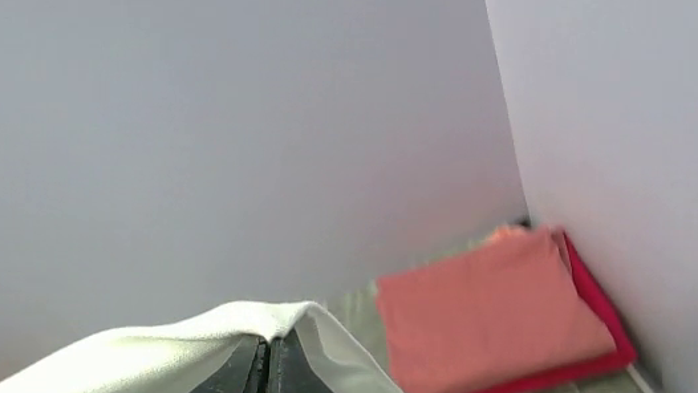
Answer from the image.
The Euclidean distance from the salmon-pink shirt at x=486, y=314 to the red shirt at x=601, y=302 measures 13.2 cm.
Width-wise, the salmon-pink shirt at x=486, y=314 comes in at 23.6 cm.
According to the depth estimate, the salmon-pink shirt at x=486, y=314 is 65.4 cm from the camera.
